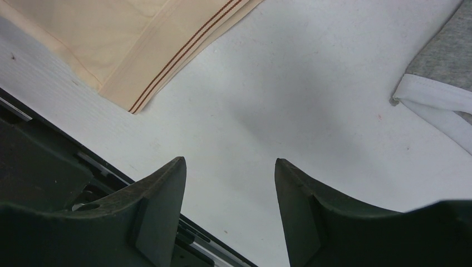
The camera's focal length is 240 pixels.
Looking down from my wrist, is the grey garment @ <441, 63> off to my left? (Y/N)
N
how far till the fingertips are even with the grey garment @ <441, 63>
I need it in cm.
Approximately 6 centimeters
